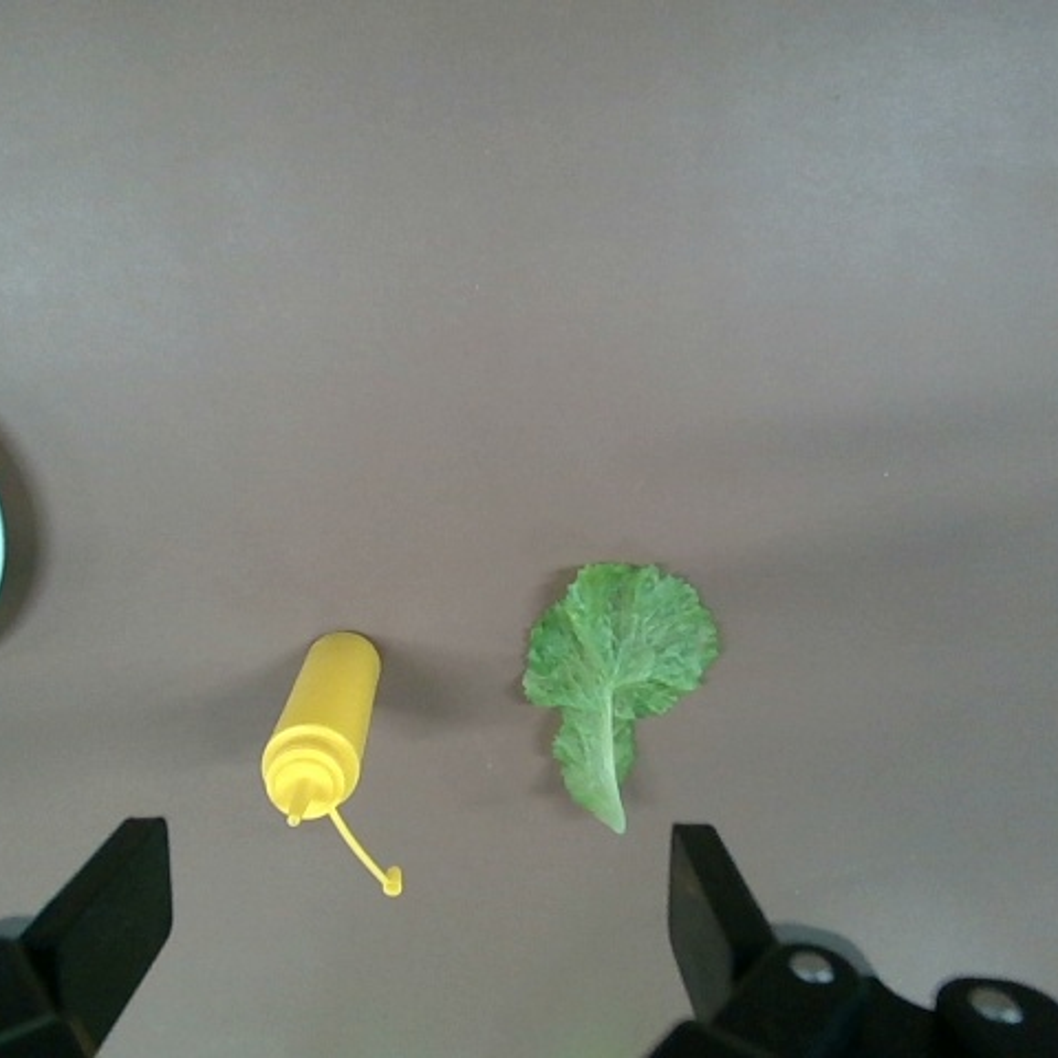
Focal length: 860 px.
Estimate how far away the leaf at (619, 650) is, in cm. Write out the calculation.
Physical size ≈ 14.1 cm
Endpoints: (559, 763), (662, 571)
Apparent size = √((662 - 559)² + (763 - 571)²) = 218 px
Depth = focal length · physical size / apparent size = 860 · 14.1 / 218 = 55.6 cm
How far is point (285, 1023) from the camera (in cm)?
61.5
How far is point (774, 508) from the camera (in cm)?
53.0
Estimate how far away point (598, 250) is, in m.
0.487
